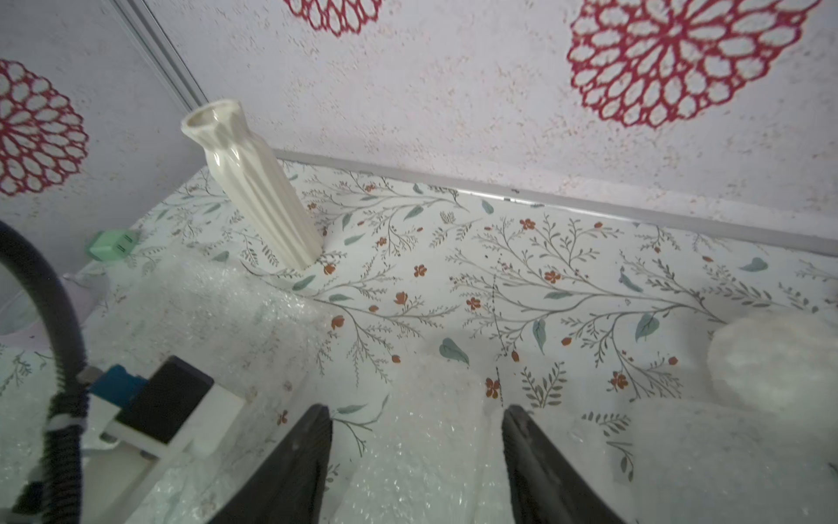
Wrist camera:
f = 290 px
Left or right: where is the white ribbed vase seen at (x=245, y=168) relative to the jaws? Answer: Left
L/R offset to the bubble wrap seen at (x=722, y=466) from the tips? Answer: 17.9 centimetres right
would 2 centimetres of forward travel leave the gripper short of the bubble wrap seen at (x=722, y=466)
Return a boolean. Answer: True
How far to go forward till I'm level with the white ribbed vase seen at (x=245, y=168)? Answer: Approx. 21.5 centimetres
